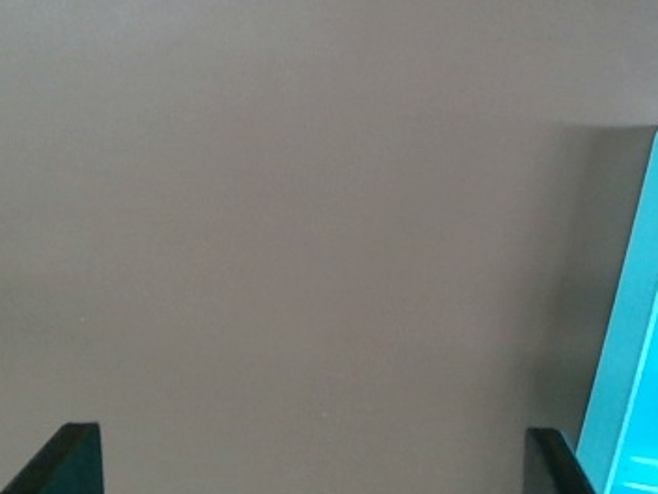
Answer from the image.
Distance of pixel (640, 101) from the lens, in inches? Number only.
21.3
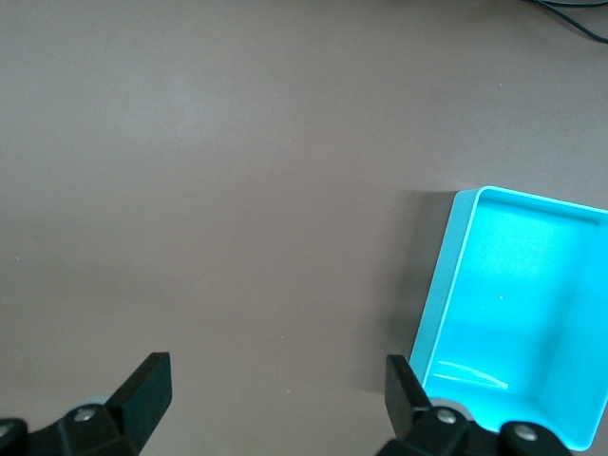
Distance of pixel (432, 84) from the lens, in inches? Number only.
21.0
